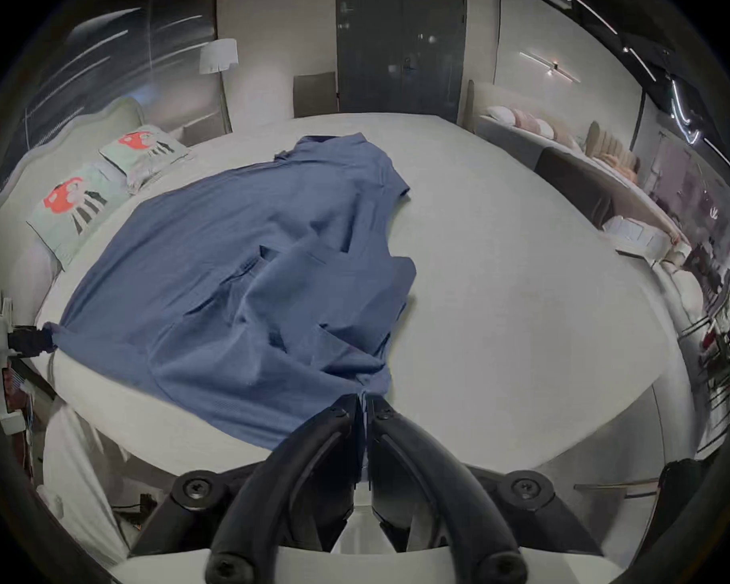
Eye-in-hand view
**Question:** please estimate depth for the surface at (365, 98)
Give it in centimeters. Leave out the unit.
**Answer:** 200.6

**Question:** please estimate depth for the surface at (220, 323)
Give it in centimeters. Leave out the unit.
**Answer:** 15.9

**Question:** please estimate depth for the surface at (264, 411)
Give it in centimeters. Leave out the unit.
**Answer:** 11.8

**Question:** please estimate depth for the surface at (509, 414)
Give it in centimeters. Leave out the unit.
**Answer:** 12.6

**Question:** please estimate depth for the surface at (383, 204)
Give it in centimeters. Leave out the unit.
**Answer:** 26.8

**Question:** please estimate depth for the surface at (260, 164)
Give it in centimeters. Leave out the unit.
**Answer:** 39.7

